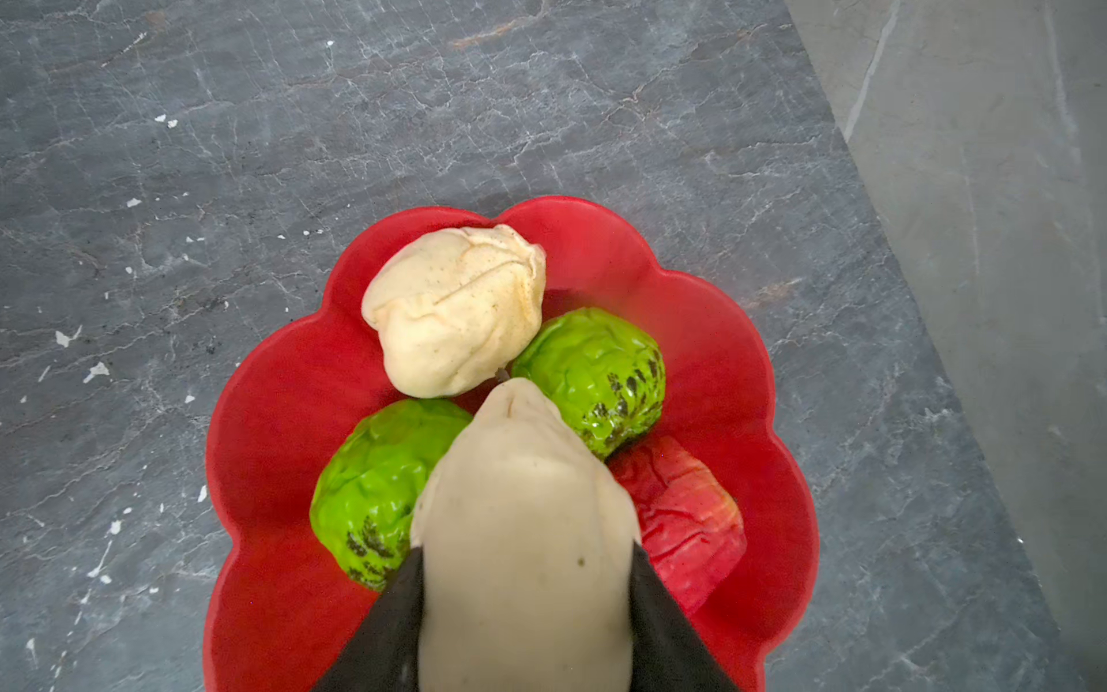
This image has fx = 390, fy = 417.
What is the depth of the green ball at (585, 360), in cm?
17.0
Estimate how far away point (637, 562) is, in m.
0.085
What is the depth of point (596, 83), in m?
0.286
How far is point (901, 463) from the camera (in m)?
0.244
